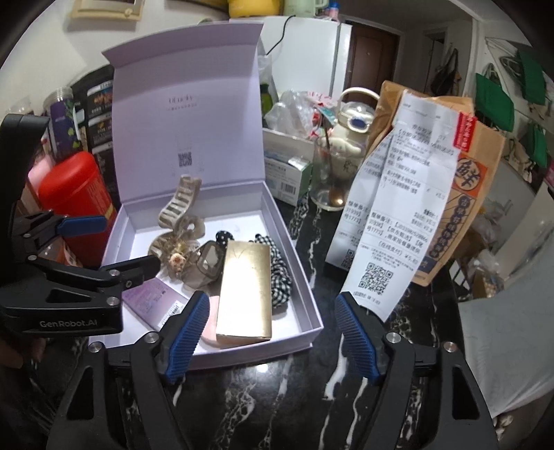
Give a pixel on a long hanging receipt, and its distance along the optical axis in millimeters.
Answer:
(391,225), 202 millimeters

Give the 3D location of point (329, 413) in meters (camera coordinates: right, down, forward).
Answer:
(0.056, 0.176, 0.152)

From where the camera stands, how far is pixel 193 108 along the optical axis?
240 millimetres

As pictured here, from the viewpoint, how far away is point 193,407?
0.149 m

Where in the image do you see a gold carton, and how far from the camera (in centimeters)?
(244, 294), 17.7 centimeters

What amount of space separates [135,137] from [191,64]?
13.2cm

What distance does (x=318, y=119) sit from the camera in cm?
53.6

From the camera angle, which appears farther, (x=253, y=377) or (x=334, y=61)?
(x=334, y=61)

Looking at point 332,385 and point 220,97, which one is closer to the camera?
point 332,385

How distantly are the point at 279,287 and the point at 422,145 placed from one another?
21.2cm

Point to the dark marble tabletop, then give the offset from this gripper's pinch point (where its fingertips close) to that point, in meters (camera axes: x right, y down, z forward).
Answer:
(277,398), offset (0.003, 0.122, 0.035)

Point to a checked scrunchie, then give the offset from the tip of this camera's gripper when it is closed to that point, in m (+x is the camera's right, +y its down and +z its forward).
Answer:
[280,280], offset (0.007, 0.010, 0.090)

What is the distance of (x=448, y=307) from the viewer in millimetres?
230

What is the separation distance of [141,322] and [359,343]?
236 mm

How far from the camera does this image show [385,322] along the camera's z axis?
0.731ft

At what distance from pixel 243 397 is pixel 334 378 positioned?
94mm

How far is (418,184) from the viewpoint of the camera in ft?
0.584

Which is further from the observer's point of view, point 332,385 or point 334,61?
point 334,61

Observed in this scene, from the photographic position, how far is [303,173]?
322mm

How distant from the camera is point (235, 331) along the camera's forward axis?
153 mm

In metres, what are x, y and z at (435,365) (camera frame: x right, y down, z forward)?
(0.063, 0.050, 0.053)

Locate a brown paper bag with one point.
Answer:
[478,194]
